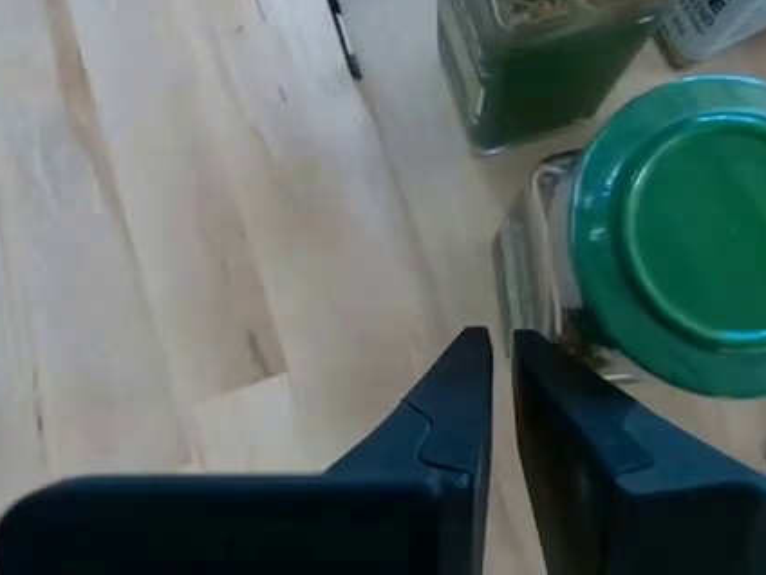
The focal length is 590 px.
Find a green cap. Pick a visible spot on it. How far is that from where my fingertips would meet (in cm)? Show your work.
Where the fingertips would meet: at (505, 351), depth ≈ 10.9 cm
Green cap: at (732, 223), depth ≈ 7.7 cm
Ahead = object depth − fingertip depth = 7.7 − 10.9 = -3.2 cm
Right of the fingertips ≈ 2.7 cm
Down from the fingertips ≈ -2.2 cm
Total distance = √(ahead² + right² + down²) = √((-3.2)² + 2.7² + (-2.2)²) = 4.7 cm
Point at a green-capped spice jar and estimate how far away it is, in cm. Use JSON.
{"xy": [548, 24], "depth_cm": 11.0}
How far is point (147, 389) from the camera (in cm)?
21.9
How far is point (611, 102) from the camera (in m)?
0.190
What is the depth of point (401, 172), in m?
0.188
